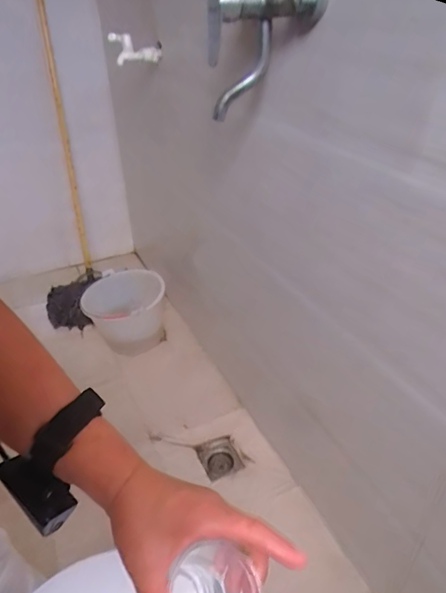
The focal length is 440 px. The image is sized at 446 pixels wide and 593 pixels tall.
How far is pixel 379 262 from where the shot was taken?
676mm

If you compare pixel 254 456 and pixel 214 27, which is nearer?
pixel 214 27

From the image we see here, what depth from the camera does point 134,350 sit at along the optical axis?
62.04 inches

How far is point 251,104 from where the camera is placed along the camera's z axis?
85.9 cm

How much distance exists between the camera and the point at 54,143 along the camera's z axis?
68.17 inches

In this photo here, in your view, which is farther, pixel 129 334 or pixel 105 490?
pixel 129 334

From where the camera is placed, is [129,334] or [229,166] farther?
[129,334]

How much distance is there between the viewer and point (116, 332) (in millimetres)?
1582

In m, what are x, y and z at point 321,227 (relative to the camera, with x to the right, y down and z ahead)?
(0.172, -0.121, 0.767)

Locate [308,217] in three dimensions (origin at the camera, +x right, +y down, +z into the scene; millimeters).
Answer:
(153, -141, 782)

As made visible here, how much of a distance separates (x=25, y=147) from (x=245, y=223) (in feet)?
3.99

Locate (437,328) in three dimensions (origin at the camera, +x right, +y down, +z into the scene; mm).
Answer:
(293, 44, 596)

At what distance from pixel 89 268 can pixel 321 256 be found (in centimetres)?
133.8

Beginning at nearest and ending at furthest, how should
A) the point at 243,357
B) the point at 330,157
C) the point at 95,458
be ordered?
the point at 95,458, the point at 330,157, the point at 243,357

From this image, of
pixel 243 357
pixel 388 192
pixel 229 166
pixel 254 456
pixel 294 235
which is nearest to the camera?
pixel 388 192

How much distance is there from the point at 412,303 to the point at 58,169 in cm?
156.2

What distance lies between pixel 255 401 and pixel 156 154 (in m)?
0.98

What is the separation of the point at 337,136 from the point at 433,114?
20.1 cm

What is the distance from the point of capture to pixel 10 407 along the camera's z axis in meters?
0.35

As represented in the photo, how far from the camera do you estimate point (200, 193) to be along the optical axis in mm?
1174

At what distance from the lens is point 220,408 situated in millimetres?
1386

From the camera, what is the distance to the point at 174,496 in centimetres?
33.4

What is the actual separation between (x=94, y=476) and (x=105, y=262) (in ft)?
6.10
